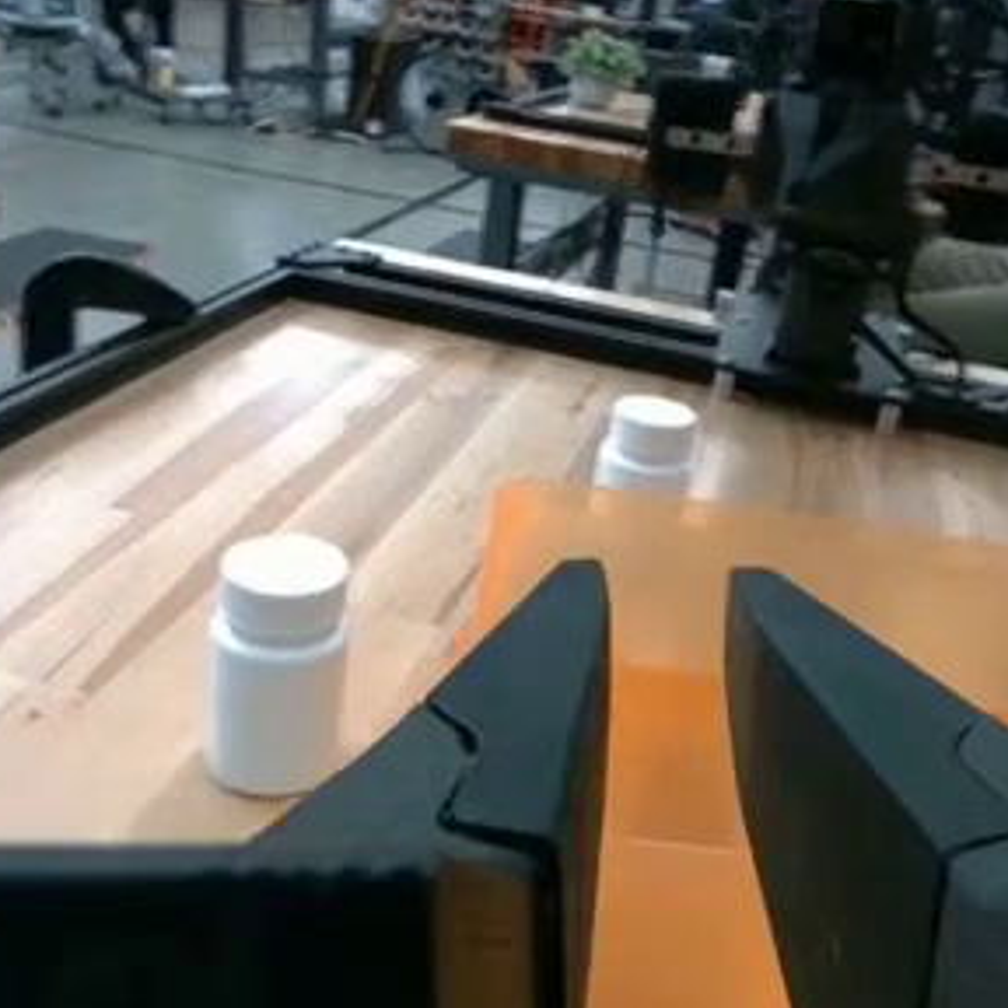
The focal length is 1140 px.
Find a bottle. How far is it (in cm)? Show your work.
Pixel: (281, 575)
Edges: (272, 796), (282, 537)
Size in the image = sqrt((282 - 272)**2 + (796 - 537)**2) = 259 px
True size ~ 7.8 cm
Distance = focal length * true size / size in the image = 1140 * 7.8 / 259 = 34.3 cm
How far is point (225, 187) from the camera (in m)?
4.18
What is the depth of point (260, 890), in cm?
3.5
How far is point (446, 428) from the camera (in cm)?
63.1
